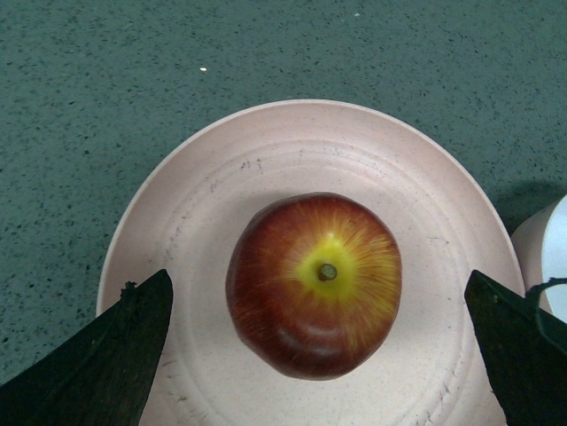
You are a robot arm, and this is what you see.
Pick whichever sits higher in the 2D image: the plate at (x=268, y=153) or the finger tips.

the plate at (x=268, y=153)

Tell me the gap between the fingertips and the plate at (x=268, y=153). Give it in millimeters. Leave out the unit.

125

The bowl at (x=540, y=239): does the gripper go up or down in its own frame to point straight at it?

down

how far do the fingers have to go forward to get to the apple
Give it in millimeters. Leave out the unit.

26

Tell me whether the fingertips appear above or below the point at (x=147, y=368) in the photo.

above

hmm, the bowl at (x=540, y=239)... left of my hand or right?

right

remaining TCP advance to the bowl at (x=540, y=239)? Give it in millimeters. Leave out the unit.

81

